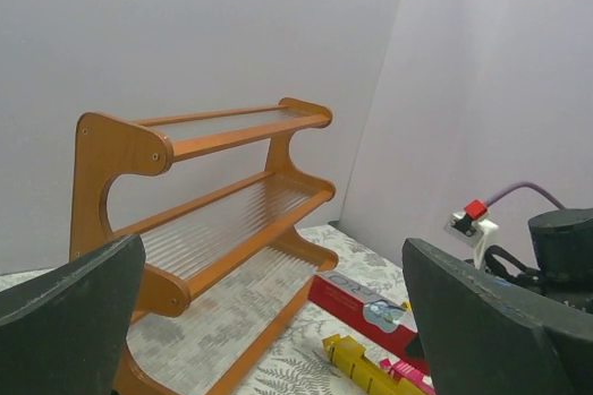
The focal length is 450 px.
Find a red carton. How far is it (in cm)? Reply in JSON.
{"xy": [381, 319], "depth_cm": 54.6}
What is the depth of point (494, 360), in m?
0.09
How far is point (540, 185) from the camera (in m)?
0.78
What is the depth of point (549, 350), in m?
0.07
